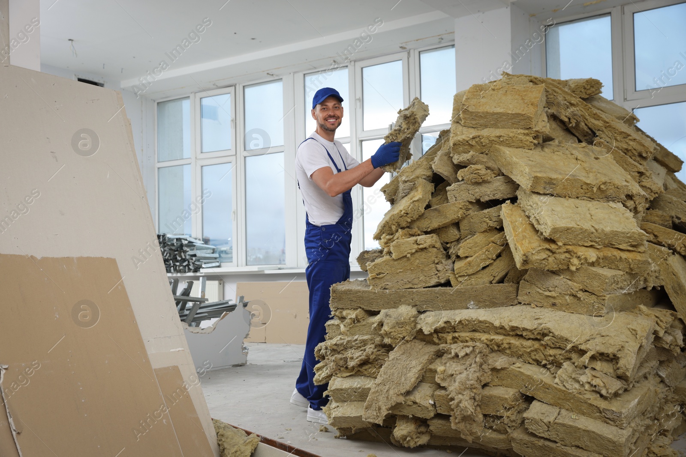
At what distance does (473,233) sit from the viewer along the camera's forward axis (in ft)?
8.16

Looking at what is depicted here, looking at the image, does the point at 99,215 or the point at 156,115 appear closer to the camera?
the point at 99,215

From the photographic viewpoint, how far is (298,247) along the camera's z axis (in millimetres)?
6816

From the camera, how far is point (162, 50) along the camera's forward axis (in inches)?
253

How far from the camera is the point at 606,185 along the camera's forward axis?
2.35 meters

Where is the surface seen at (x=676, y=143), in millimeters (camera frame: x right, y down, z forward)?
(3065, -781, 4719)

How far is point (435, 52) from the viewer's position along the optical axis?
19.7 feet

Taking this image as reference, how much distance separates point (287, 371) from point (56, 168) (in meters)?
2.94

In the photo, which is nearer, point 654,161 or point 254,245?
point 654,161

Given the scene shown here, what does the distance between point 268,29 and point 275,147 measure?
1659 millimetres

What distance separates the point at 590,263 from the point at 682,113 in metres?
3.54

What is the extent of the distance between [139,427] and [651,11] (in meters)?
5.44

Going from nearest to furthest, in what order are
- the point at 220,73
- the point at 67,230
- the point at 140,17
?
the point at 67,230 < the point at 140,17 < the point at 220,73

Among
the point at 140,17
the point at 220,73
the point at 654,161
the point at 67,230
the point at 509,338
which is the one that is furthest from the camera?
the point at 220,73

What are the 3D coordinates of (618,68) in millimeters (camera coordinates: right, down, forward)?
(2636, -1534, 4910)

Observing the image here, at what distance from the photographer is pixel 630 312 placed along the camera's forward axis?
7.44ft

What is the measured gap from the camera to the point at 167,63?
6.82m

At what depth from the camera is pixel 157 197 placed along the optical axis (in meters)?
7.96

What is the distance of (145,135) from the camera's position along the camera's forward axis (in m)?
7.86

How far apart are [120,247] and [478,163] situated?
5.39 ft

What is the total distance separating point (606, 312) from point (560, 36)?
160 inches

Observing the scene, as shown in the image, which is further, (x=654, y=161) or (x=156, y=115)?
(x=156, y=115)

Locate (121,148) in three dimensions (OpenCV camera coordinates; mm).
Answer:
(-896, -324, 2076)
